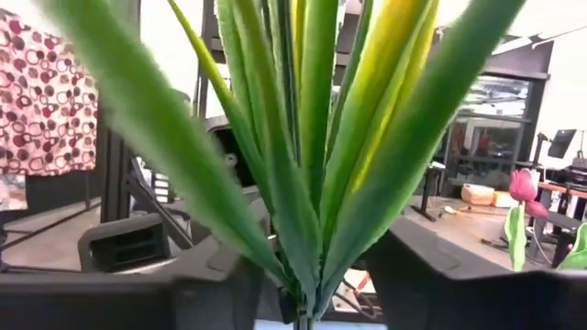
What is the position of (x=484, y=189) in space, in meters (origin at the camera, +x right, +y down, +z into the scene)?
(3.216, 0.461, 4.910)

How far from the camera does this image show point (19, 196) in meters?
2.67

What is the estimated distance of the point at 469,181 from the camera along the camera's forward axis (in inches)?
195.09

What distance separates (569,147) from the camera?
10.433 feet

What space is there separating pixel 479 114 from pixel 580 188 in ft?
7.32

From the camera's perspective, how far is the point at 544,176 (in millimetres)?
3293

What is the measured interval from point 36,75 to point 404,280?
370.0cm

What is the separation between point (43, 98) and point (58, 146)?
1.568ft

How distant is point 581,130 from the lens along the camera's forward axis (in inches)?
125.67

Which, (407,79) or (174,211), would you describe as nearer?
(407,79)

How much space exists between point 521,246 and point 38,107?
3645 mm

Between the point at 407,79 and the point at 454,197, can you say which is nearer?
the point at 407,79

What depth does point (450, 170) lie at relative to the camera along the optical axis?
498.6 cm

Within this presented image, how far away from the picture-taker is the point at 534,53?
14.476 ft

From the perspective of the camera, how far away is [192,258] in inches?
2.48

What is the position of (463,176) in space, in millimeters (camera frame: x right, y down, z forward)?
(2889, 249, 4961)

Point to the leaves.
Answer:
(303, 165)

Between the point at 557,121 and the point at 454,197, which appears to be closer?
the point at 557,121
